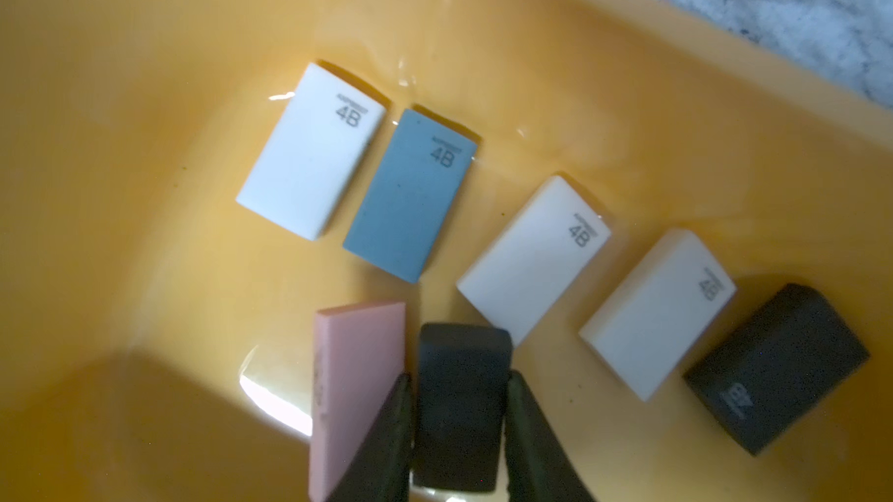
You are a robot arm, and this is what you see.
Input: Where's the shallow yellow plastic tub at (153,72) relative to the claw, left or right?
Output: The side of the gripper that the shallow yellow plastic tub at (153,72) is on is the left.
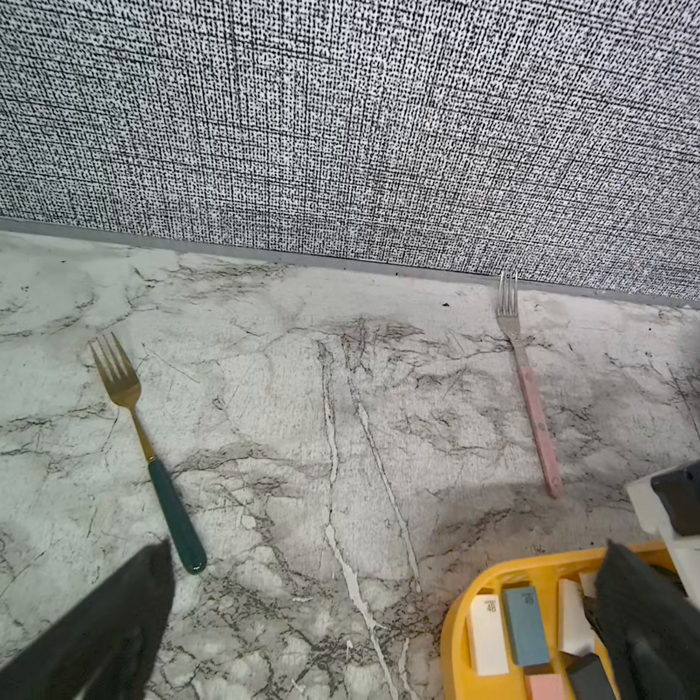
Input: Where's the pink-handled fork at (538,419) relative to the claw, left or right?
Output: The side of the gripper that the pink-handled fork at (538,419) is on is the right.
